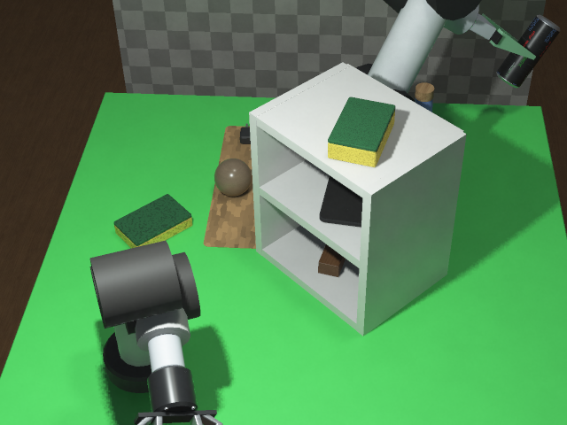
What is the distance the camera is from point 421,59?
1.653m

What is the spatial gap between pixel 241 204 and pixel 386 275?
372 millimetres

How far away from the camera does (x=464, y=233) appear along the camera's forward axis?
5.404 ft

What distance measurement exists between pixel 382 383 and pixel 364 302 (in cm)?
12.1

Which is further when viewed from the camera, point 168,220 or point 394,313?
point 168,220

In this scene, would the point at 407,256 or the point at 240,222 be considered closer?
the point at 407,256

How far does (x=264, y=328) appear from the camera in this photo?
1.497 metres

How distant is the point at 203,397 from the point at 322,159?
385mm

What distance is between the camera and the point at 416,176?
1.346m

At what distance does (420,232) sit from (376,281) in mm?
99

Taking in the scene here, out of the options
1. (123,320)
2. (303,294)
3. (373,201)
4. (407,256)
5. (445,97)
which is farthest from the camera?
(445,97)

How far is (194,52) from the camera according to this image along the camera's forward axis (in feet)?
6.937

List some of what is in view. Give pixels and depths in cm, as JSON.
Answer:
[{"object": "sponge", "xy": [153, 222], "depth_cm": 164.2}]

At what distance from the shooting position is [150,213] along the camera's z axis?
1658mm

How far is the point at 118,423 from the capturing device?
137.2 cm

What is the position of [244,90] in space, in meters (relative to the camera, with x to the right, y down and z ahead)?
(-0.088, -0.273, 2.172)

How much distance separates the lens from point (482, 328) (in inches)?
58.70

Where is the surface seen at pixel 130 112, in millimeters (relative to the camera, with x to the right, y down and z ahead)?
(-302, -197, 1918)
